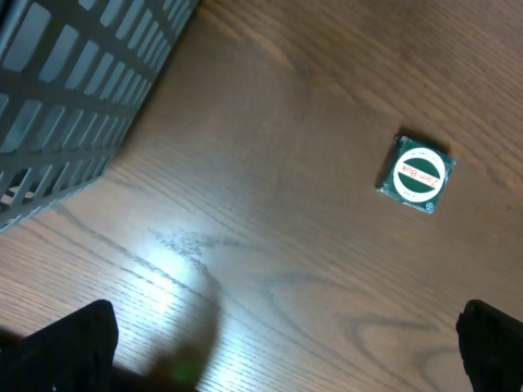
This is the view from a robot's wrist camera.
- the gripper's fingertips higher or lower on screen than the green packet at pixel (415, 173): lower
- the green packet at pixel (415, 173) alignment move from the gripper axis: right 13 cm, down 7 cm
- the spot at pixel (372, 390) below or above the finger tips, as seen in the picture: below
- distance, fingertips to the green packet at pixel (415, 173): 30 cm
